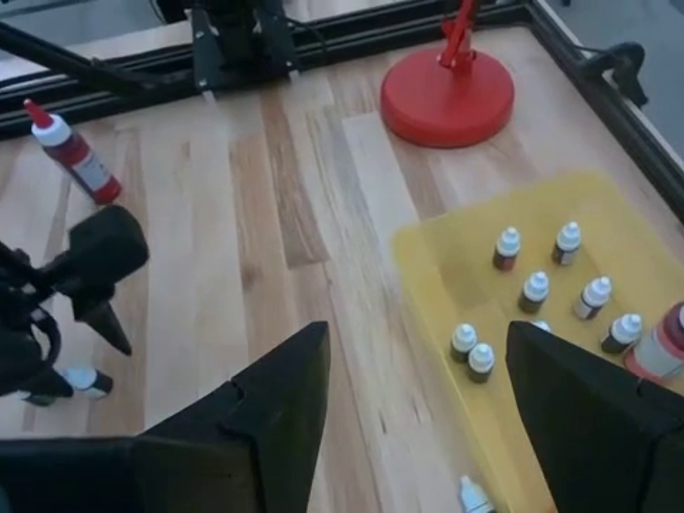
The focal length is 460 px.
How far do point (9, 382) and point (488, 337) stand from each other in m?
0.314

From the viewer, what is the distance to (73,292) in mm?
316

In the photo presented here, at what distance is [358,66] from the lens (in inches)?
22.90

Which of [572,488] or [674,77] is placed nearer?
[572,488]

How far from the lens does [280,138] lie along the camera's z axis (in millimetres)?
528

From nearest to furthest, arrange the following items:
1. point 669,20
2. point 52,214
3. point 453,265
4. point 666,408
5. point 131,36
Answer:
point 666,408 → point 453,265 → point 52,214 → point 131,36 → point 669,20

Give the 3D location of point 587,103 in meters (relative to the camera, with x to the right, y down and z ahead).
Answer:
(0.273, -0.170, 0.494)

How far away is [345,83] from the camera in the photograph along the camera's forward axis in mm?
567

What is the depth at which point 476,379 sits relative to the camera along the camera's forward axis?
1.129 ft

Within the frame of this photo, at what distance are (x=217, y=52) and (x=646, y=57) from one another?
74.93 inches

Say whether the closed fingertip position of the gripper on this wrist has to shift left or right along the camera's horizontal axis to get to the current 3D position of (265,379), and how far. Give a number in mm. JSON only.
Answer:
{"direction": "left", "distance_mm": 31}

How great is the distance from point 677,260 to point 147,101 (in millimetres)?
600

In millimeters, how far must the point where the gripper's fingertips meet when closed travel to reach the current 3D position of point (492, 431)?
261

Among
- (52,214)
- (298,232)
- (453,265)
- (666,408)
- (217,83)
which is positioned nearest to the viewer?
(666,408)

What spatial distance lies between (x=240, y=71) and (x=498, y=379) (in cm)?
45.6

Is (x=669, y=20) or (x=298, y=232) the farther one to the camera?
(x=669, y=20)

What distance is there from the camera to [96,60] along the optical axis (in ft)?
1.800

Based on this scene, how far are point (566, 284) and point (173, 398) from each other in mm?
338

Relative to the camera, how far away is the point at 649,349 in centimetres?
30.1

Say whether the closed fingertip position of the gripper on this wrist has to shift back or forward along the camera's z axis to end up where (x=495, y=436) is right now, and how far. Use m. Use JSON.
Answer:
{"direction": "forward", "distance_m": 0.217}

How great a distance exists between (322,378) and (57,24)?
110.99 inches

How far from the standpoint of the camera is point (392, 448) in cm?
33.2

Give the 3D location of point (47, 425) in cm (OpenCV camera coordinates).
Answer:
(-23.3, 13.4, 38.1)

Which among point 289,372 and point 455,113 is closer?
point 289,372

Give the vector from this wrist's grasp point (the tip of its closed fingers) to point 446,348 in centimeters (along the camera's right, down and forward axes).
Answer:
(6.6, 5.4, 25.9)

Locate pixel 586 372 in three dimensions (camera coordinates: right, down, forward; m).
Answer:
(0.041, 0.019, 0.074)

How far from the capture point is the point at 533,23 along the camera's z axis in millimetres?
570
